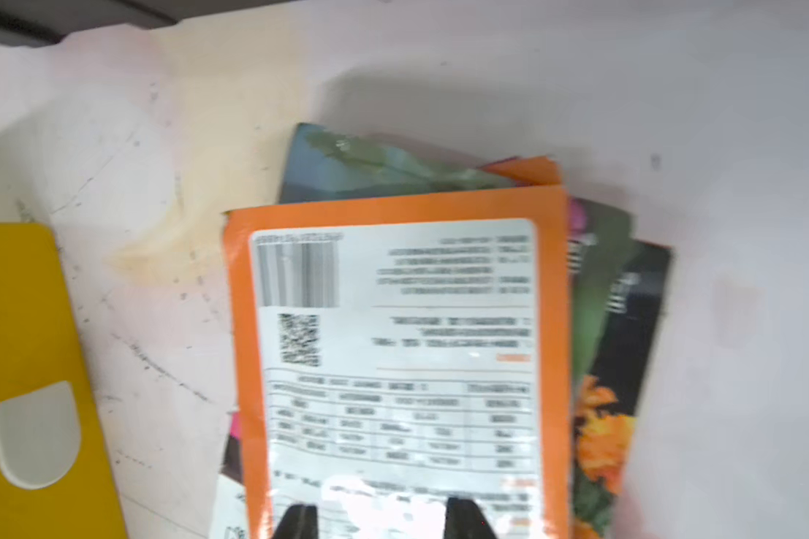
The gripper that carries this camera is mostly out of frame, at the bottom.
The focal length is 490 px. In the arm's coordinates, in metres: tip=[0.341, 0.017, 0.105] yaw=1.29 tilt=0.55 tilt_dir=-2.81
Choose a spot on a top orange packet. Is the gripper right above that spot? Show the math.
Top orange packet: pixel (402, 351)
Spot straight below the gripper: (445, 417)
Offset right in the image: about -0.014 m
Offset up in the image: about 0.019 m
Image right, in the arm's axes = (cos(yaw), sin(yaw)) = (cos(1.29), sin(1.29)) = (0.277, 0.961)
Image up, in the arm's axes = (-sin(yaw), cos(yaw)) = (-0.961, 0.277)
Move = offset right * image right + offset up * image up = -0.014 * (0.277, 0.961) + 0.019 * (-0.961, 0.277) = (-0.022, -0.008) m
Target = tip + move = (0.341, 0.017) + (-0.022, -0.008) = (0.319, 0.009) m
Distance to move = sqrt((-0.022)^2 + (-0.008)^2) = 0.023 m
Lined up (within 0.02 m)? 0.023 >= 0.02, so no
